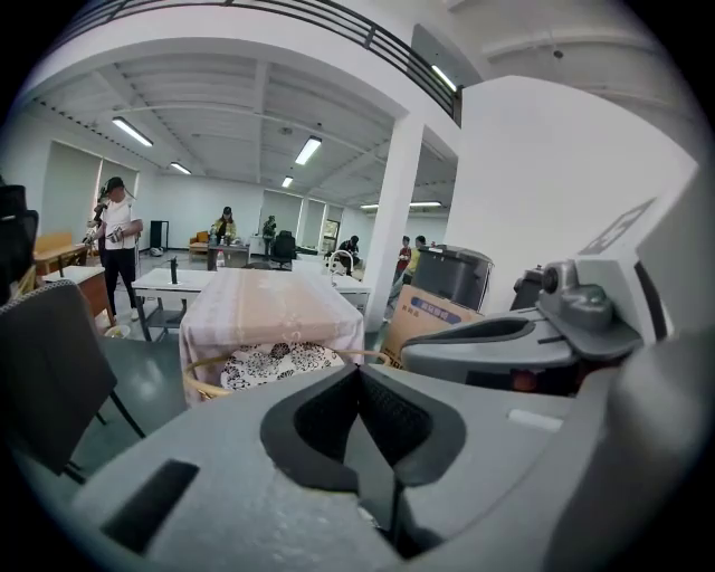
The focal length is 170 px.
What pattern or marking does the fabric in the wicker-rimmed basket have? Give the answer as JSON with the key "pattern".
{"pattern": "black markings on white"}
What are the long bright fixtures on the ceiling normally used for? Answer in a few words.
Lighting the room
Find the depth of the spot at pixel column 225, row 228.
2.70 meters.
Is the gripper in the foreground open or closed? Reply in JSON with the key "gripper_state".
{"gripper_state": "open"}
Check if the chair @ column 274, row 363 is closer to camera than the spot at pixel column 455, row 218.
Yes.
